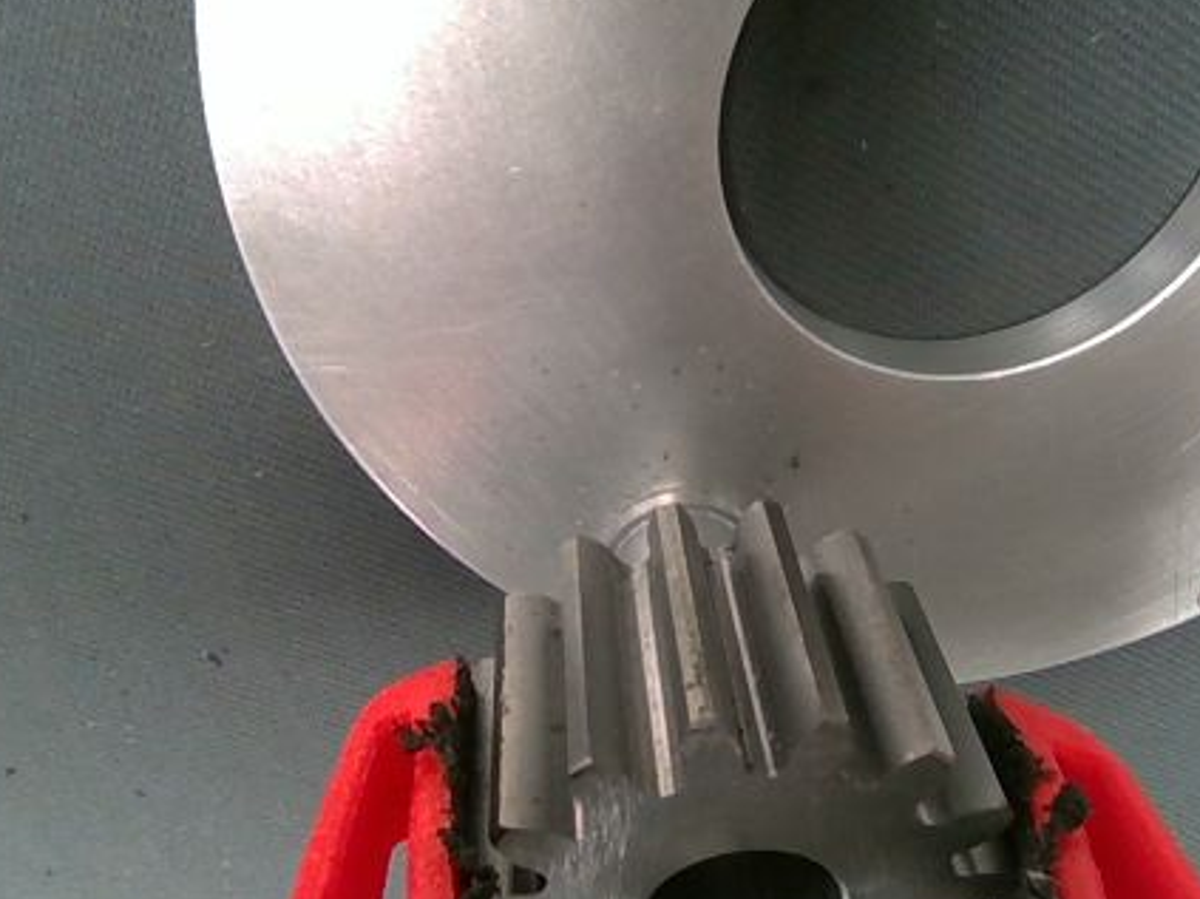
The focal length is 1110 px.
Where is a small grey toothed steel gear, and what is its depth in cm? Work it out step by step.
Location: (744, 803)
Opposite edges: (480, 778), (994, 778)
Apparent span = 994 - 480 = 514 px
Physical span: about 3.6 cm
Distance from the camera = focal length * physical span / apparent span = 1110 * 3.6 / 514 = 7.8 cm
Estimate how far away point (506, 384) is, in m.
0.104
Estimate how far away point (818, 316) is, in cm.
10.8
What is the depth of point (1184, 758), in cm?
15.0
